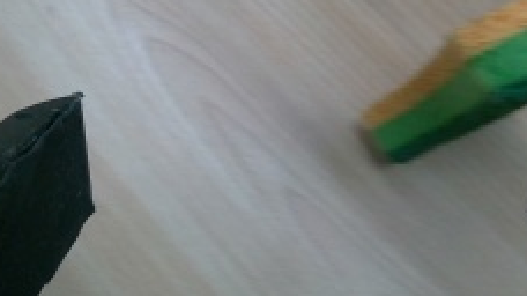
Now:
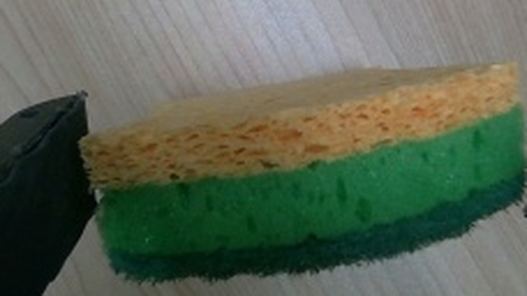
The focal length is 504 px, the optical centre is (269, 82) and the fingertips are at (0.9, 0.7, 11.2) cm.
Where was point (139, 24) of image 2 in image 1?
[322, 66]
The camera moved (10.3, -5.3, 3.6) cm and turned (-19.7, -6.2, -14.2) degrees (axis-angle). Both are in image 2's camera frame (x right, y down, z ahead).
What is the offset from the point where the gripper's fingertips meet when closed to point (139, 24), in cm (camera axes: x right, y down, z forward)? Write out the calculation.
Same point in image 1: (322, 66)
Lens distortion: small
Corrected for the turn = (322, 66) rotated by (19.7, 6.2, 14.2) degrees = (409, -94)
Parallax in x = 409 − 139 = 270 px
Pixels from centre = 409 − 269 = 140 px
Depth = (focal length × move right − pixels from centre × move ahead) ÷ parallax = (504 × 10.3 − 140 × 3.6) ÷ 270 = (5191.2 − 504) ÷ 270 = 4687.2 ÷ 270 = 17.4 cm
Right of the camera = (x − centre x) × depth ÷ focal length = (139 − 269) × 17.4 ÷ 504 = -4.5 cm
Down from the camera = (y − centre y) × depth ÷ focal length = (24 − 82) × 17.4 ÷ 504 = -2.0 cm
Offset = (right, down, depth) − fingertips = (-4.5, -2.0, 17.4) − (0.9, 0.7, 11.2) = (-5.4, -2.7, 6.2) cm
Between the fingers? no
